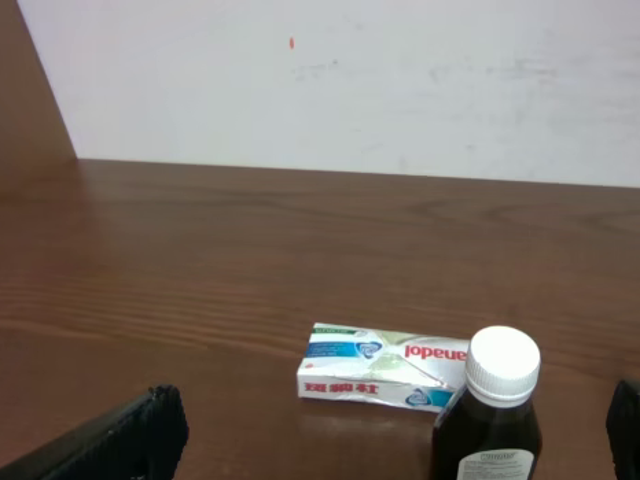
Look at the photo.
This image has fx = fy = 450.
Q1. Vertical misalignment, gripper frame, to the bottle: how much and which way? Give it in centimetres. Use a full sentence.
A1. In end-effector coordinates, the vertical delta from the gripper's pointing axis to the bottle is 8.4 centimeters down.

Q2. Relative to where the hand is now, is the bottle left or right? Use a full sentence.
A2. To reach the bottle, the hand has to go right.

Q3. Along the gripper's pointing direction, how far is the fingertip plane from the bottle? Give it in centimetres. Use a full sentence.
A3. The axial distance from the jaws to the bottle is 6.7 centimeters.

